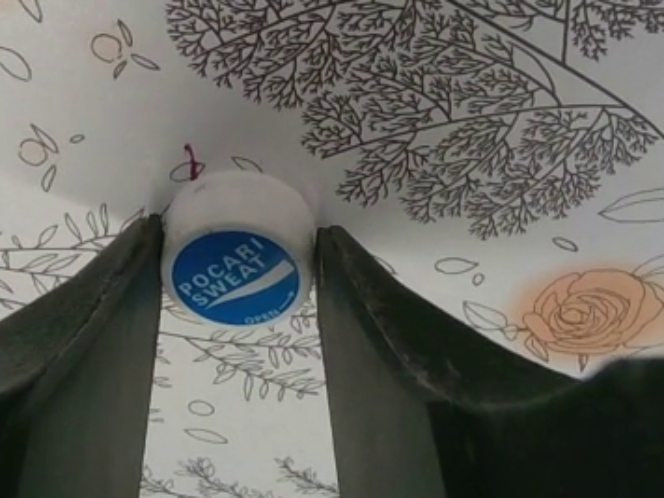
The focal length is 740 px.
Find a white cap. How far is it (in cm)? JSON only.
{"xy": [239, 230], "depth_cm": 13.2}
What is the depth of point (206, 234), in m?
0.133
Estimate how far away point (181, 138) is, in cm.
14.0
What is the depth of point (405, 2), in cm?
12.3
